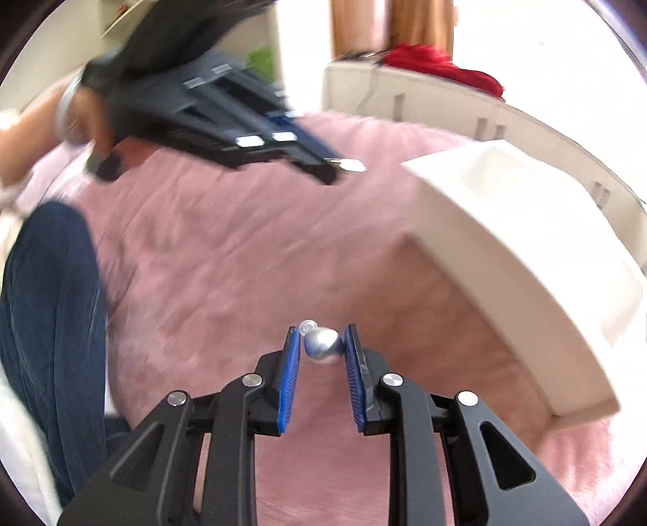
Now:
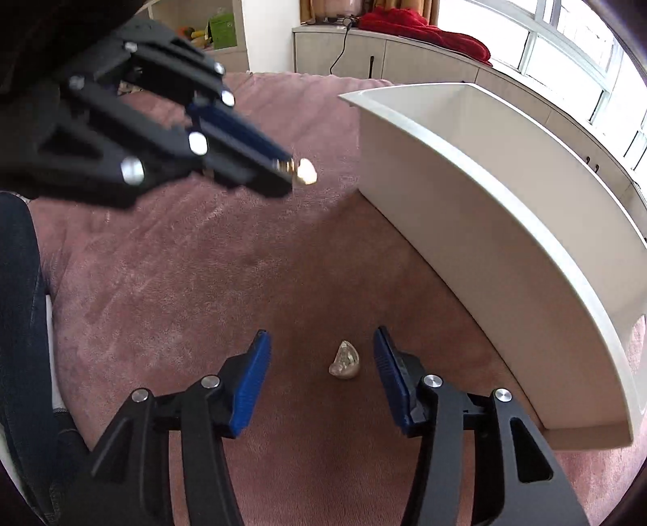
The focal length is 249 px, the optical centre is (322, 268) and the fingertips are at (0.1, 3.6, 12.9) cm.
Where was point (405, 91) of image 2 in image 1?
[448, 156]
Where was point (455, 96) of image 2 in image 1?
[484, 155]
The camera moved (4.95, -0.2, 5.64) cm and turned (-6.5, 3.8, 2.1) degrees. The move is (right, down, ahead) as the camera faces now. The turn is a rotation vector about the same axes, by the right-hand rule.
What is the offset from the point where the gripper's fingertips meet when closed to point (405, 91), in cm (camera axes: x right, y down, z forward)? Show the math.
Same point in image 1: (448, 156)
Lens distortion: too large to triangulate
Estimated depth ≈ 16.0 cm
Right of the camera ≈ 6.9 cm
Down from the camera ≈ -14.8 cm
From the fingertips = (right, down, depth) - fingertips = (6.9, -14.8, 16.0) - (0.1, 3.6, 12.9) = (6.8, -18.4, 3.1) cm
If I closed now, would that point be between the fingertips? no
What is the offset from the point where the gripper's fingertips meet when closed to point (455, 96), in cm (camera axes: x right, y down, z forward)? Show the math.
Same point in image 1: (484, 155)
Lens distortion: too large to triangulate
Estimated depth ≈ 18.4 cm
Right of the camera ≈ 13.7 cm
Down from the camera ≈ -17.8 cm
From the fingertips = (right, down, depth) - fingertips = (13.7, -17.8, 18.4) - (0.1, 3.6, 12.9) = (13.6, -21.4, 5.5) cm
If I closed now, would that point be between the fingertips? no
